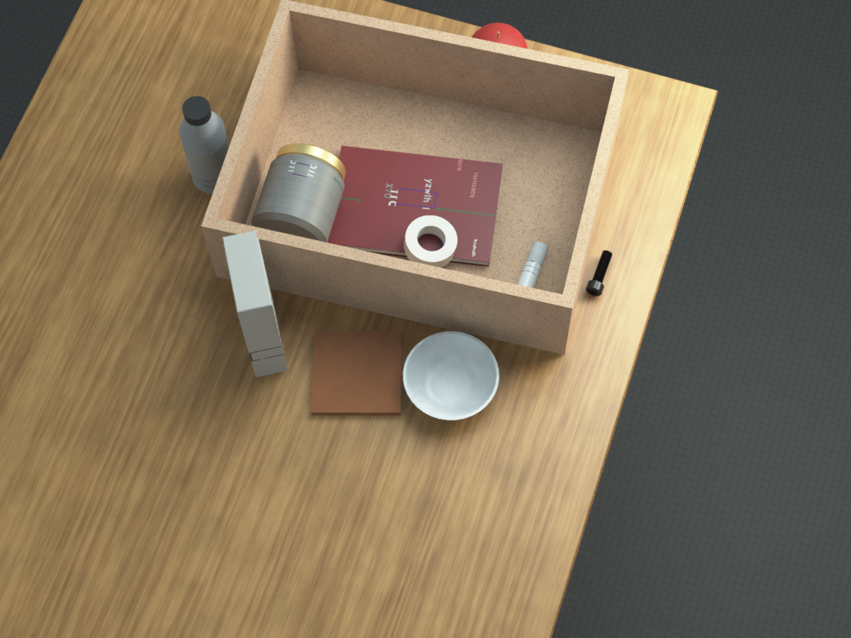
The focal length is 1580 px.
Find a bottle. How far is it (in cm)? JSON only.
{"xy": [203, 142], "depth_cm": 172.8}
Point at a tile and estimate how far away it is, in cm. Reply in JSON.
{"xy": [357, 373], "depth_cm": 172.0}
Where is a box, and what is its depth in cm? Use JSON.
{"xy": [254, 303], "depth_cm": 157.9}
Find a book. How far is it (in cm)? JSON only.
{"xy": [413, 195], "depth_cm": 180.4}
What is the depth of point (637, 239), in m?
1.792
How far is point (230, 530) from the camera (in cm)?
165.6
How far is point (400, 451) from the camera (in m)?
1.690
